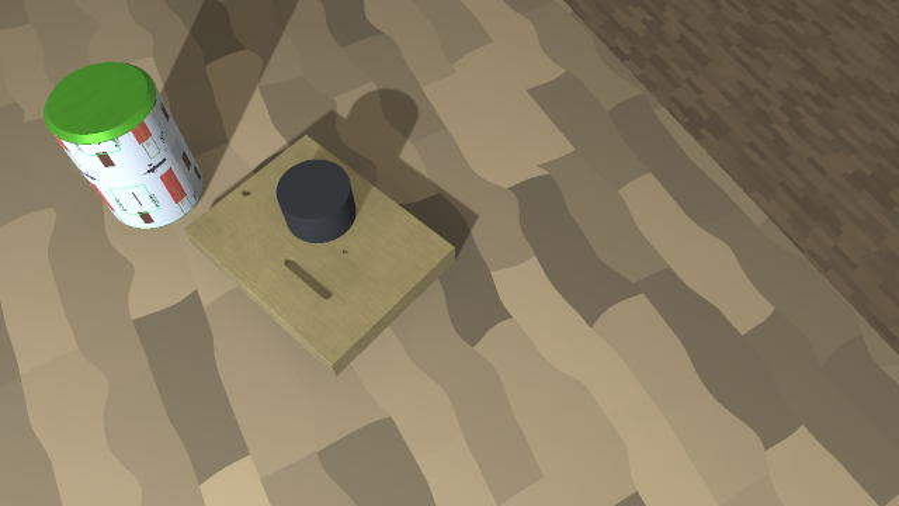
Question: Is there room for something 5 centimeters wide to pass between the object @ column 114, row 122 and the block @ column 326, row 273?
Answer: Nope.

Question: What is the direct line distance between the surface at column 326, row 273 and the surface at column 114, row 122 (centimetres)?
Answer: 17

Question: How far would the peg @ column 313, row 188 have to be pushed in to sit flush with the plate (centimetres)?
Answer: 3

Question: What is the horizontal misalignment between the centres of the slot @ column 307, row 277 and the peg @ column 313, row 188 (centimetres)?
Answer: 6

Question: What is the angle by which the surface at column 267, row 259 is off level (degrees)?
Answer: 0

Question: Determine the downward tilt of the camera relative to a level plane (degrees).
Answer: 59

